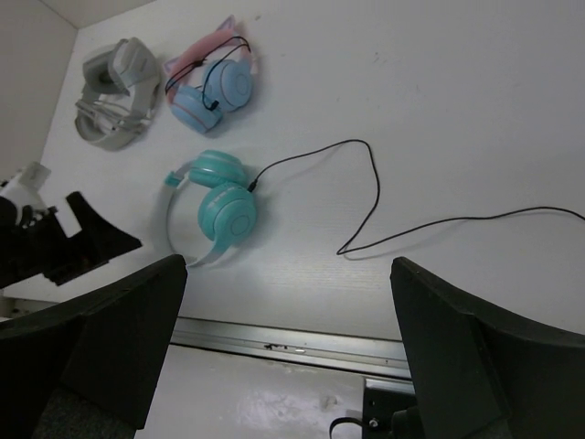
So how far away from us is pixel (229, 292) in this picture? Answer in a sentence.

The camera is 21.1 in from pixel (229, 292).

how far is pixel (292, 228) from pixel (5, 126) in real life
Tell me briefly.

Around 28.6 in, point to point.

Compare pixel (292, 228) with pixel (2, 116): which one is closer to the camera? Answer in a sentence.

That's pixel (292, 228).

